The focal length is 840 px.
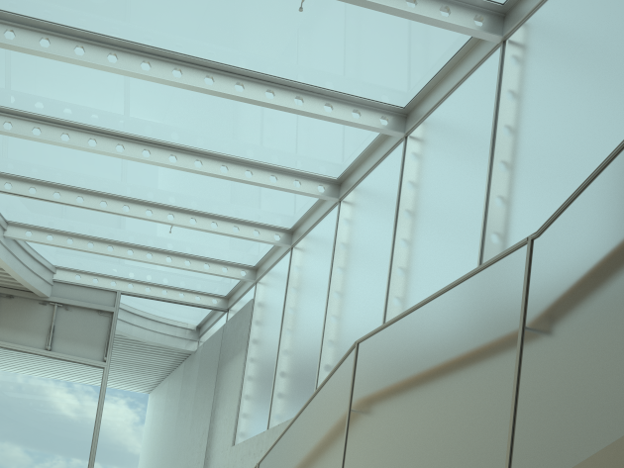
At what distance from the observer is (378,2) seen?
7365 mm

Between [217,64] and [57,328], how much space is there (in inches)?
278

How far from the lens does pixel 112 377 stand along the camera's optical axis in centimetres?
1404

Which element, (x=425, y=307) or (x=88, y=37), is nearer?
(x=425, y=307)

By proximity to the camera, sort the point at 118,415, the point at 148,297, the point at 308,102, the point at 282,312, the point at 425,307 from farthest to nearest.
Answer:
the point at 148,297 → the point at 118,415 → the point at 282,312 → the point at 308,102 → the point at 425,307

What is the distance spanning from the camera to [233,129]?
31.9 ft

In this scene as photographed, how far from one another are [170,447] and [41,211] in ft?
14.7

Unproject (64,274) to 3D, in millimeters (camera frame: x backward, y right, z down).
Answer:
(-14376, -4153, 629)

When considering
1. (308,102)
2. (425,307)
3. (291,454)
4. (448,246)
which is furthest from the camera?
(308,102)

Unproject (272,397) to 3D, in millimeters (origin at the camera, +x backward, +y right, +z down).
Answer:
(-11305, -506, 2134)

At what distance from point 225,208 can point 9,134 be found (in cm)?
308

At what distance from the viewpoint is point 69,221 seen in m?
12.4

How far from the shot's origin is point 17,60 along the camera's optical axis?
28.5 feet

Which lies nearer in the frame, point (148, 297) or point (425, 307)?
point (425, 307)

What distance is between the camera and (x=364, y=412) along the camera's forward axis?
4218 millimetres

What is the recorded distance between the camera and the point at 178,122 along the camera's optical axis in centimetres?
965

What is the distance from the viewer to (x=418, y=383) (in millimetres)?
3755

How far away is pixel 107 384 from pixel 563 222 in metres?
11.9

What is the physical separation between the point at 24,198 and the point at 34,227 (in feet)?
3.29

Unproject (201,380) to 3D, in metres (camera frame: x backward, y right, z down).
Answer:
(-14.57, -1.90, 2.46)

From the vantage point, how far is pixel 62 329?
14075mm

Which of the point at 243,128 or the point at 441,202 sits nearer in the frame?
the point at 441,202

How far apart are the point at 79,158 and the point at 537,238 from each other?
26.9 ft
